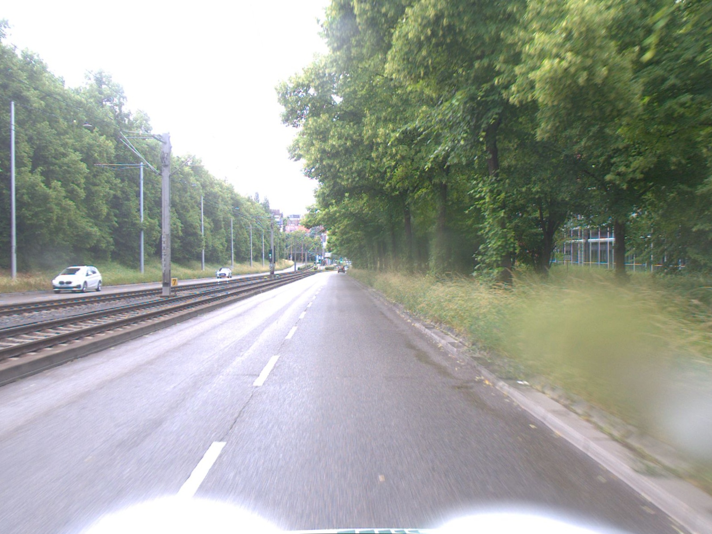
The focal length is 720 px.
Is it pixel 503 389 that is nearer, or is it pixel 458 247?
pixel 503 389

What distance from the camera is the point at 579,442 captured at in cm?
633

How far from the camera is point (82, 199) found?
52822 mm

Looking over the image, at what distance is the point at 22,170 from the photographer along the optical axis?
150 ft

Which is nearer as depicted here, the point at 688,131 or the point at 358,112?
the point at 688,131

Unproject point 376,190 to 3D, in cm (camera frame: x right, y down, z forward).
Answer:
(104, -374, 3665)

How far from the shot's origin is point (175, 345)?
13773 millimetres

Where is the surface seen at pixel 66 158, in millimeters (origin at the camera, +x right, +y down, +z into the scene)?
(-21468, -7684, 53303)

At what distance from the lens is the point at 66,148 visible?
2107 inches

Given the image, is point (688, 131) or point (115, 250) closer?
point (688, 131)

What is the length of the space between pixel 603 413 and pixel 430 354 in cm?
591

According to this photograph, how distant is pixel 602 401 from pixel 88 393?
5.74 m

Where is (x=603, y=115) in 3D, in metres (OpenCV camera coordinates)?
(4.37, -2.55, 12.70)

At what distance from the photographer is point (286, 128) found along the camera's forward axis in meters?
26.2

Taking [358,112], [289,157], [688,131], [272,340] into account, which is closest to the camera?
[272,340]

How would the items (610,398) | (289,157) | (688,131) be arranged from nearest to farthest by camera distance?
(610,398), (688,131), (289,157)

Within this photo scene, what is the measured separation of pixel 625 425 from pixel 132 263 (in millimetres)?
70426

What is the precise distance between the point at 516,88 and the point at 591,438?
25.5ft

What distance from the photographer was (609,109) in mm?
12594

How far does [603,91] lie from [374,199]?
2611 cm

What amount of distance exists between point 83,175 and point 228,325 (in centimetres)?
4087

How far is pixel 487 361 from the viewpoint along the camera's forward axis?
10.7 m

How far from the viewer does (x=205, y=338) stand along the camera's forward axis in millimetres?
14954
